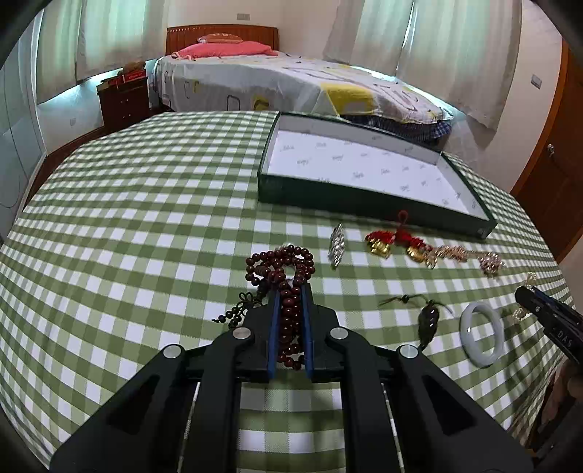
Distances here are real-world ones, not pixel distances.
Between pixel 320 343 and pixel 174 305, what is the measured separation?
0.391 feet

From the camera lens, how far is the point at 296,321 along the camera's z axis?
112 mm

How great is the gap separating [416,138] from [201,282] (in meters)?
1.31

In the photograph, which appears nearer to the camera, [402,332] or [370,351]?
[370,351]

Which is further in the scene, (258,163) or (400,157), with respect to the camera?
(400,157)

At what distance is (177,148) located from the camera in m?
0.29

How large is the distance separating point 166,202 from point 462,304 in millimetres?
323

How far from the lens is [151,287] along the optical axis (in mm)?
146

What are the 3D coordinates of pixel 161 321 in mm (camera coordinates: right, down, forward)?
(-91, 61, 130)

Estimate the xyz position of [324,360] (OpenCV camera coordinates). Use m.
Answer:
(0.011, 0.040, 0.063)

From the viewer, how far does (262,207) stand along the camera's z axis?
221 millimetres

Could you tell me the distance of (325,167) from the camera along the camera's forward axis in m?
0.29

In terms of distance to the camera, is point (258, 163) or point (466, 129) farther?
point (466, 129)

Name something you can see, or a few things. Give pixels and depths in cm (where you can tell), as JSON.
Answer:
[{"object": "dark red bead string", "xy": [288, 287]}, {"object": "tassel", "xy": [237, 309], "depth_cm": 13.5}, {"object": "checked tablecloth", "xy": [128, 218], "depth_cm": 18.7}]

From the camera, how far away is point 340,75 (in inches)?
30.53

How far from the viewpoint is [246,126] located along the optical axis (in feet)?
1.19

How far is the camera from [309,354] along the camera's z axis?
6.5cm
